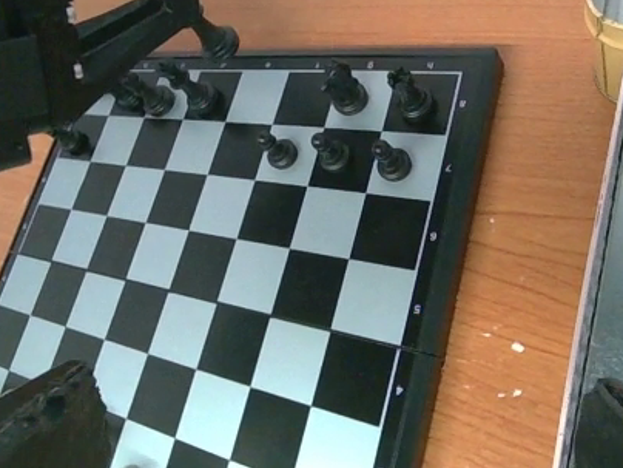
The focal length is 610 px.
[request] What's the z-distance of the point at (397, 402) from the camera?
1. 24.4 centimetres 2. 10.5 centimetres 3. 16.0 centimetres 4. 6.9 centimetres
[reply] 1
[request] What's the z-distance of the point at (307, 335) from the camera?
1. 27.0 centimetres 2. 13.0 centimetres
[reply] 1
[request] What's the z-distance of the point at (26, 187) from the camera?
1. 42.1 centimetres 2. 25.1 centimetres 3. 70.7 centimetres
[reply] 1
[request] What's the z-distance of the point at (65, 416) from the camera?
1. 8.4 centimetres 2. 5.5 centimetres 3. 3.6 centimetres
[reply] 1
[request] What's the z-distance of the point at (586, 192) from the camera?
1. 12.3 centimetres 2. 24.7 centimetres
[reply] 2
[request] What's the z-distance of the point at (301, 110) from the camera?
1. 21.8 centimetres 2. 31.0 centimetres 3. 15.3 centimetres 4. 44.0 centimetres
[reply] 2
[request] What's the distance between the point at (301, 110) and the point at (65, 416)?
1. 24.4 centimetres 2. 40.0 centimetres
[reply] 1
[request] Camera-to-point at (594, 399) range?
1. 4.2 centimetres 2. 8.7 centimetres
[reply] 2
